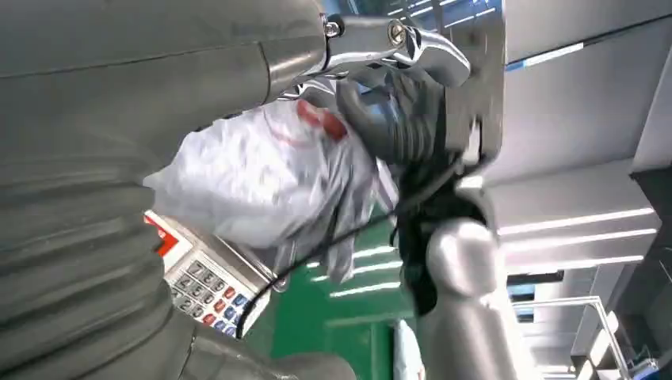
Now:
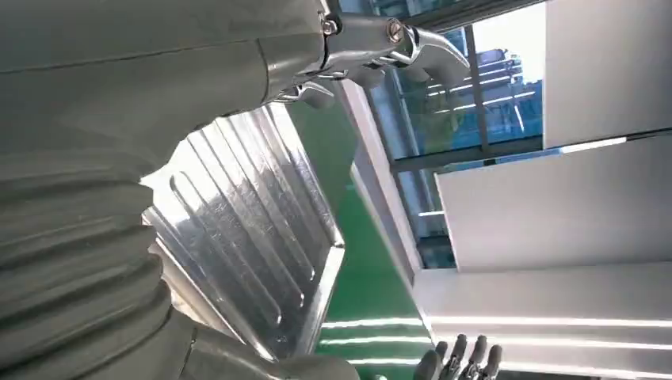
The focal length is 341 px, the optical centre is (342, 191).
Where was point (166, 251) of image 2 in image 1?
hidden
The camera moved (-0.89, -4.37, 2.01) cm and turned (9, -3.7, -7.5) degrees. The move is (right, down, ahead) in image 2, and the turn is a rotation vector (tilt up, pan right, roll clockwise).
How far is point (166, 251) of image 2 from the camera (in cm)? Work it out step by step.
Match in image 1: hidden, so can't triangulate
Depth by eye: about 23.3 cm
